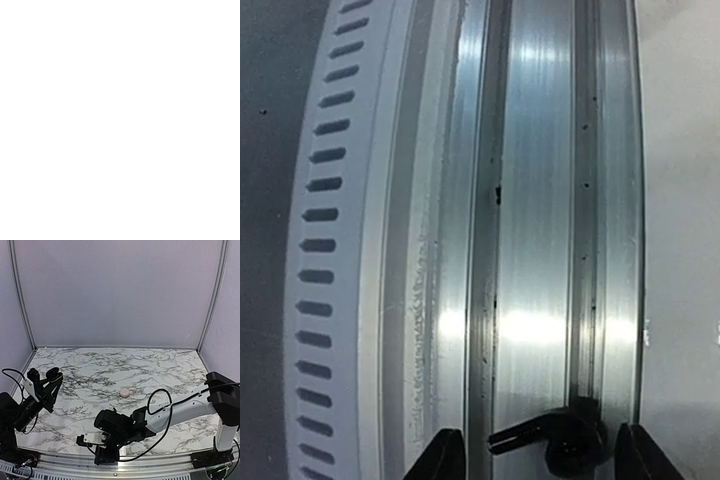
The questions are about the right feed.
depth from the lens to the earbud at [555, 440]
10.5 cm
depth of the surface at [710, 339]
9.5 cm
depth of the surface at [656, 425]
9.8 cm
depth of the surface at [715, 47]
10.2 cm
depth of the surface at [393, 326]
13.4 cm
